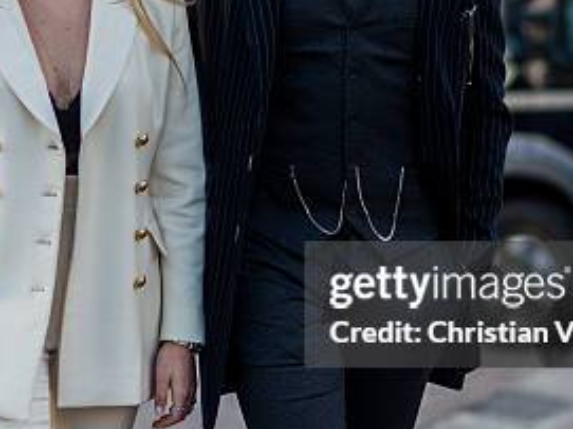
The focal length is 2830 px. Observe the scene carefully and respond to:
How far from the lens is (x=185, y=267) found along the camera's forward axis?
4.66m

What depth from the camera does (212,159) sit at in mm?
4638

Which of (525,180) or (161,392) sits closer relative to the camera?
(161,392)

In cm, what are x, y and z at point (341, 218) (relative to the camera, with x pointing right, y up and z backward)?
(9, -1, -462)

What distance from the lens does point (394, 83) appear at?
15.2ft

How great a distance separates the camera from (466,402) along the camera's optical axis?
11238 millimetres

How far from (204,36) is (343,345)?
0.56 metres

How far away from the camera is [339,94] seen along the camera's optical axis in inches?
182

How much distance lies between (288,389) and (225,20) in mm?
610

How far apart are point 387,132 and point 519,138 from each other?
9.03 m

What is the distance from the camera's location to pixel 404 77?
467cm

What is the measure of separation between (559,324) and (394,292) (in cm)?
263

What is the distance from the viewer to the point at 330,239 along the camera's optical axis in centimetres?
463

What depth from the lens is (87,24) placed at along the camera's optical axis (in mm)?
4642

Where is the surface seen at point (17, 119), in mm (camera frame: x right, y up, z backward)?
(-431, 153, -4536)

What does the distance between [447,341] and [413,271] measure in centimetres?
18

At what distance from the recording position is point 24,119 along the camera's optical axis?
4537 mm

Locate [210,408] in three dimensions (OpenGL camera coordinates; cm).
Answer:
(-12, -32, -462)

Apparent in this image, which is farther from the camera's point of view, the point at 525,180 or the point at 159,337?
the point at 525,180

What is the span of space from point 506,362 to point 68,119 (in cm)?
861
